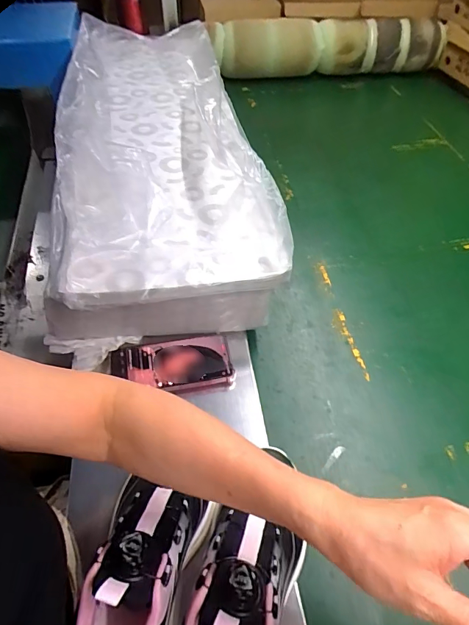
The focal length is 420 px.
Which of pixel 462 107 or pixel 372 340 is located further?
pixel 462 107

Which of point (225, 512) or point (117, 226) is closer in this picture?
point (225, 512)

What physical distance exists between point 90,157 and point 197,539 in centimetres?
52.2

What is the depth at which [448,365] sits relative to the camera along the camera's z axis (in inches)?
24.83

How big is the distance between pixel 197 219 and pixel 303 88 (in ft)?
2.909

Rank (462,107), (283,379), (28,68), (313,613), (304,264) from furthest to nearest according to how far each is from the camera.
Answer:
1. (462,107)
2. (28,68)
3. (304,264)
4. (283,379)
5. (313,613)

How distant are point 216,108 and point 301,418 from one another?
567mm

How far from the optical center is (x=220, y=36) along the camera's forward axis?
51.38 inches

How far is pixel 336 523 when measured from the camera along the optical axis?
258 mm

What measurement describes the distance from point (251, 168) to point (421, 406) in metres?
0.427

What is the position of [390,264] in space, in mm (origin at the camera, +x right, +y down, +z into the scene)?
(292, -90, 785)

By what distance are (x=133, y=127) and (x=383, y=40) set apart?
3.540 ft

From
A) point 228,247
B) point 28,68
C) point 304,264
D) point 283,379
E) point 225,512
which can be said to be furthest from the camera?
point 28,68

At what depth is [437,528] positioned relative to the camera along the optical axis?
0.241 m

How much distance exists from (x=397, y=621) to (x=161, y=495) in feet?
0.922

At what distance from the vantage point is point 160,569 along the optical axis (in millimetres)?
337

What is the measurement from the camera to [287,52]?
4.934 feet

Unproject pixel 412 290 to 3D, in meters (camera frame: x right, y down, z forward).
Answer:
(0.308, -0.037, 0.726)

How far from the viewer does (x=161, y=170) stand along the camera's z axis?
700mm

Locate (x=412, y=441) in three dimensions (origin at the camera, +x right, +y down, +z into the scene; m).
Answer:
(0.234, 0.170, 0.554)

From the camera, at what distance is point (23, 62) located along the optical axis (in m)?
1.098

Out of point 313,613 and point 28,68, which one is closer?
point 313,613

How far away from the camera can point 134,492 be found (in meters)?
0.410
